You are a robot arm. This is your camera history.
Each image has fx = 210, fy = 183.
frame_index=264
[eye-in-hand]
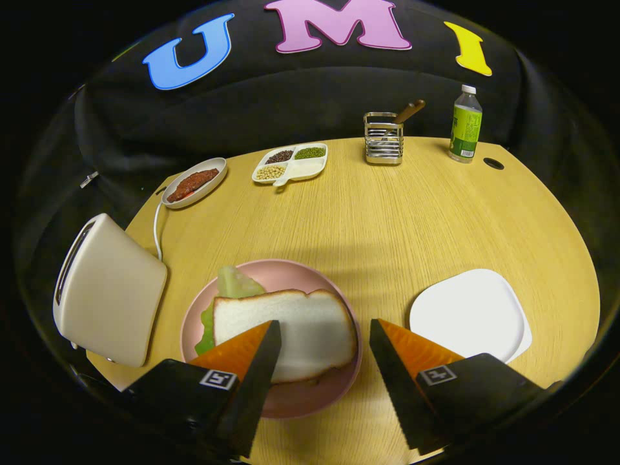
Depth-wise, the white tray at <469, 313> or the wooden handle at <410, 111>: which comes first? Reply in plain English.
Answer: In the depth comparison of the white tray at <469, 313> and the wooden handle at <410, 111>, the closer one is the white tray.
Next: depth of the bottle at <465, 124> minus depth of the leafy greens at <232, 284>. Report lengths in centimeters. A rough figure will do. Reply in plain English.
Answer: Compared with the leafy greens at <232, 284>, the bottle at <465, 124> is farther from the lens by 8 centimeters.
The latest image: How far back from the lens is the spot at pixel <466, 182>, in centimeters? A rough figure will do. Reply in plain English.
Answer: The spot at pixel <466, 182> has a depth from the camera of 31 centimeters.
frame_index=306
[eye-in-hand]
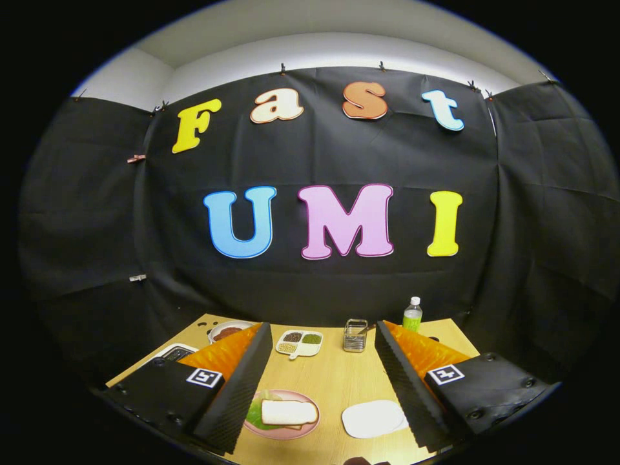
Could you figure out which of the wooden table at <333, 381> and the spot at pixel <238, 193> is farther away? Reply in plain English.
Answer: Seen from the camera, of the wooden table at <333, 381> and the spot at pixel <238, 193> the further one is the spot at pixel <238, 193>.
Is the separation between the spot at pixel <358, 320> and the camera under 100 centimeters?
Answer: Yes
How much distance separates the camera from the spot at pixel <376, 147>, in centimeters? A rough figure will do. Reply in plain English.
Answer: From where the picture was taken, the spot at pixel <376, 147> is about 76 centimeters away.
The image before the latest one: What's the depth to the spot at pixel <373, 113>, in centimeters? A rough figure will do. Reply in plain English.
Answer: The distance between the lens and the spot at pixel <373, 113> is 38 centimeters.
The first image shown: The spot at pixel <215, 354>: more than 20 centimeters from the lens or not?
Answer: No
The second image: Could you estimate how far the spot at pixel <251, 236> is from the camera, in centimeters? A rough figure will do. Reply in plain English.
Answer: From the lens, the spot at pixel <251, 236> is about 86 centimeters away.
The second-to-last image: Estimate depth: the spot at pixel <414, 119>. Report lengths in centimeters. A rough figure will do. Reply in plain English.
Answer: Measured from the camera, the spot at pixel <414, 119> is 50 centimeters away.
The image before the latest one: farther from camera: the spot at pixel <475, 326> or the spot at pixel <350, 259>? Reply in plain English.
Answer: Between the spot at pixel <475, 326> and the spot at pixel <350, 259>, the object deeper in the scene is the spot at pixel <350, 259>.
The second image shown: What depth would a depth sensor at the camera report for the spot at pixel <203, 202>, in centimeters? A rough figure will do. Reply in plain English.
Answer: The z-distance from the camera to the spot at pixel <203, 202> is 87 centimeters.
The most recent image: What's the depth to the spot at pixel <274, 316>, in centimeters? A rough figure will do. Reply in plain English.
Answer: The estimated depth of the spot at pixel <274, 316> from the camera is 89 centimeters.
